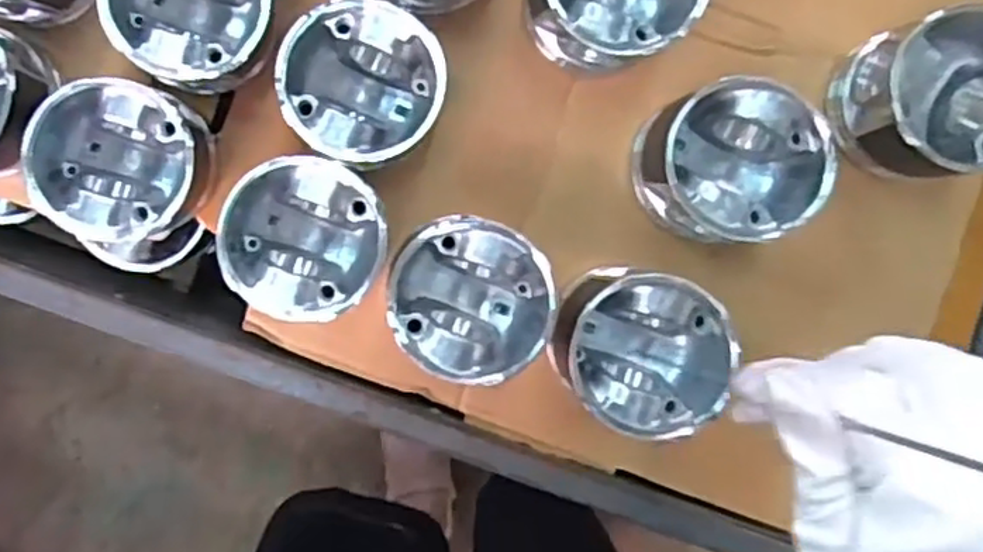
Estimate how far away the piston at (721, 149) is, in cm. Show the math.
Edge pixels: (631, 160), (838, 160)
Physical span: about 12.7 cm
Apparent span = 838 - 631 = 207 px
Focal length: about 830 px
Depth = focal length * physical span / apparent span = 830 * 12.7 / 207 = 50.9 cm
